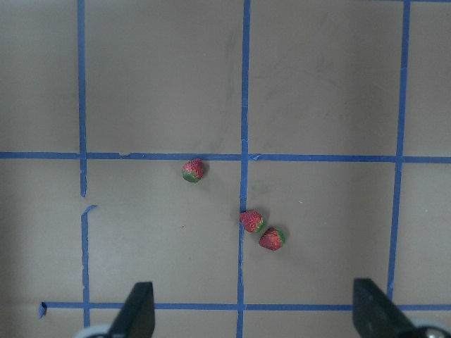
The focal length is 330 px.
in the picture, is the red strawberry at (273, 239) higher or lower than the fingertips Higher.
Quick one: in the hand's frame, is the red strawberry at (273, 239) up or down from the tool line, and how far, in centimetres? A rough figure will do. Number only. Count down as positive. 8
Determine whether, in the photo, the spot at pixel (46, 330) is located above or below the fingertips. Below.
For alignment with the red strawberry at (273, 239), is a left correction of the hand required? No.
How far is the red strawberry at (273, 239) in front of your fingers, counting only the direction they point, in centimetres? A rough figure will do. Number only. 31
